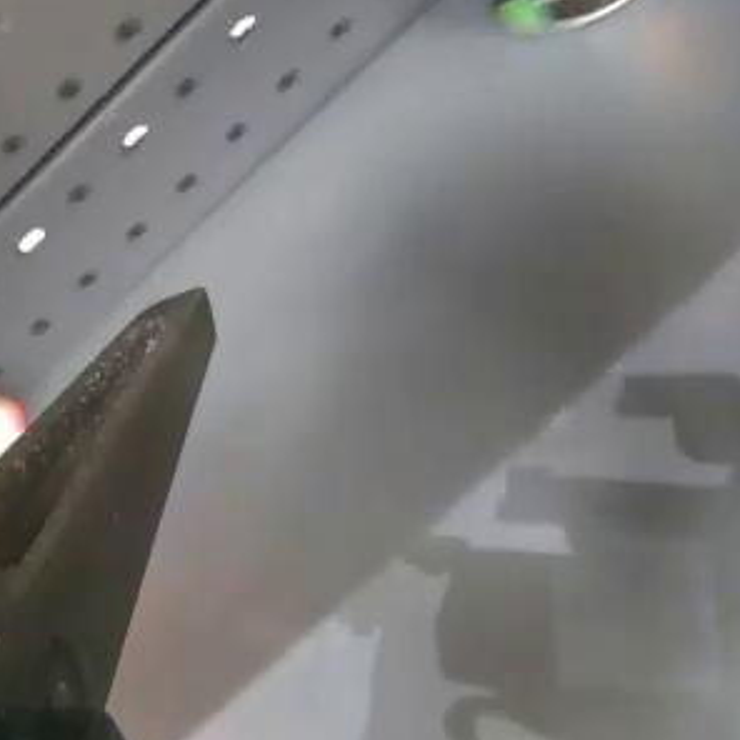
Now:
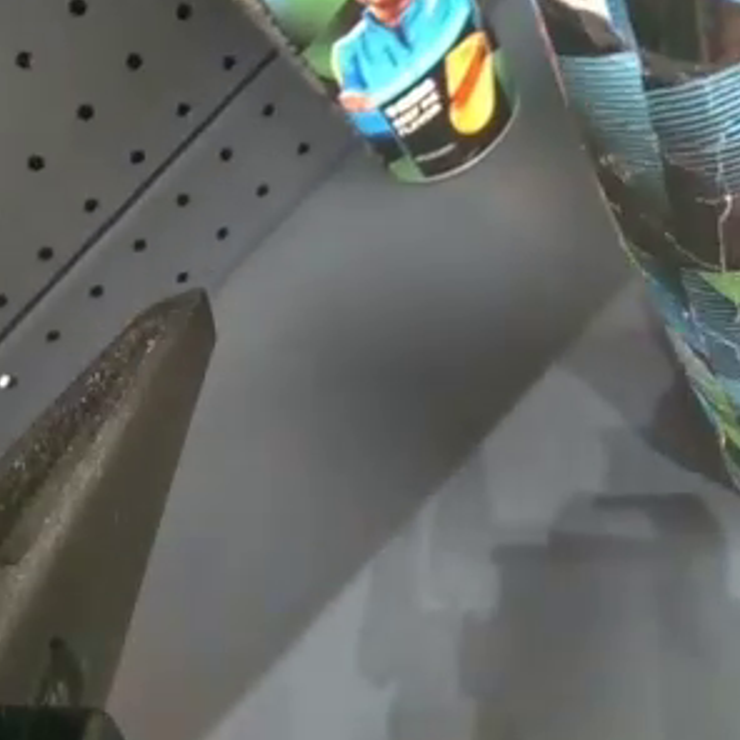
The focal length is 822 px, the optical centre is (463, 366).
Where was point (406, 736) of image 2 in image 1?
[483, 730]
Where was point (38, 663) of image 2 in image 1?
on the gripper
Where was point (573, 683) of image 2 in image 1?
[705, 699]
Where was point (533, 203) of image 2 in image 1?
[688, 68]
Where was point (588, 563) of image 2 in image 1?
[735, 548]
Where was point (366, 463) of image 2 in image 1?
[450, 384]
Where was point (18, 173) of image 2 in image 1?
out of view
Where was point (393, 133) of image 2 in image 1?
out of view
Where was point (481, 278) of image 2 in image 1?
[611, 162]
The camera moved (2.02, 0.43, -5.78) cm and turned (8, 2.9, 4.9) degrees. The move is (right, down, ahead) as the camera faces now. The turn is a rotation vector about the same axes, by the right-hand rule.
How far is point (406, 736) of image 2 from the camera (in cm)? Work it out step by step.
In image 1: (483, 730)
Lens distortion: small
Without the rotation = (483, 730) rotated by (-8, -2.9, -4.9) degrees = (480, 875)
Parallax in y = 875 - 736 = 139 px
Pixels from centre = 875 - 366 = 509 px
Depth = (focal length * move down - pixels from centre * move ahead) / parallax = (822 * 0.43 - 509 * (-5.78)) / 139 = (353.46 - (-2942.02)) / 139 = 3295.48 / 139 = 23.7 cm
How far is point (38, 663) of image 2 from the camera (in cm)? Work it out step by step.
In image 1: it moves with the camera, so can't triangulate
Depth by eye ≈ 7.5 cm
